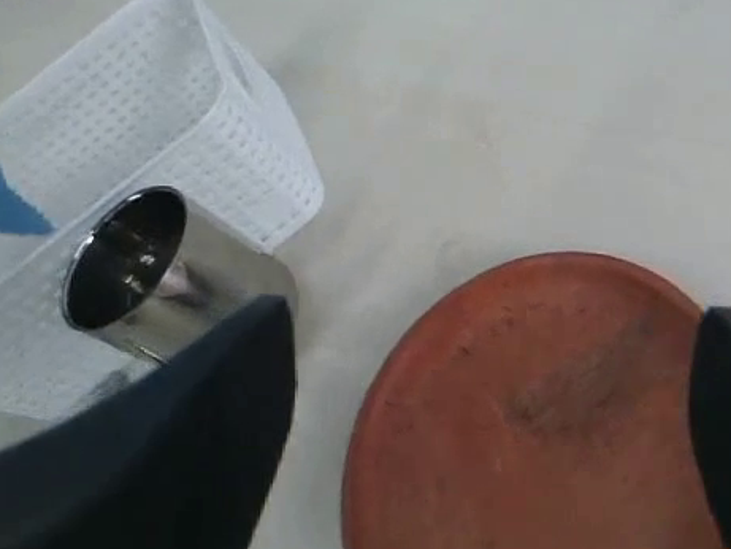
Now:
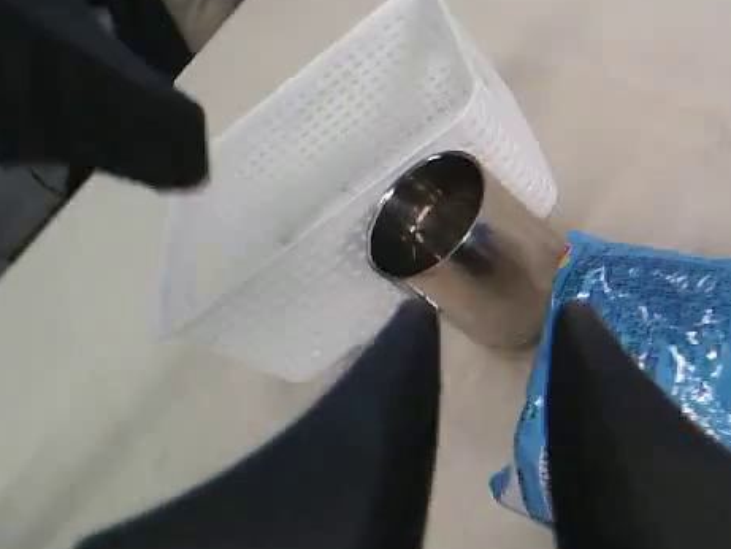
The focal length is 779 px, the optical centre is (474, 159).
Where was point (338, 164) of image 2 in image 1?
[93, 175]
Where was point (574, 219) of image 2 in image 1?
[343, 221]
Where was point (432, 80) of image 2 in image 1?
[196, 80]
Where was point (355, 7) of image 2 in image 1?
[122, 2]
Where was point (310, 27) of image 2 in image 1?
[71, 24]
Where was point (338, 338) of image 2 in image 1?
[90, 368]
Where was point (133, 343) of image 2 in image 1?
out of view
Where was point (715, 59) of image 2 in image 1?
[477, 55]
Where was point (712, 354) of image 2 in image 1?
moved
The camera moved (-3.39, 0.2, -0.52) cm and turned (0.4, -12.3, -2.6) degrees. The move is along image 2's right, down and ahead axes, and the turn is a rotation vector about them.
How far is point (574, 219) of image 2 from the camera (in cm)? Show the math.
Same point in image 1: (343, 221)
Lens distortion: small
With the camera's turn undone = (343, 221) rotated by (-0.4, 12.3, 2.6) degrees = (509, 223)
Shift in x = 509 - 574 = -65 px
Pixels from centre = 509 - 474 = 35 px
Depth = (focal length * move right - pixels from centre * move ahead) / shift = (779 * (-3.39) - 35 * (-0.52)) / (-65) = (-2640.81 - (-18.2)) / (-65) = -2622.61 / (-65) = 40.3 cm
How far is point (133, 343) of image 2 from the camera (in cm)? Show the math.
Same point in image 1: out of view, so can't triangulate
Depth by eye ~ 60.3 cm
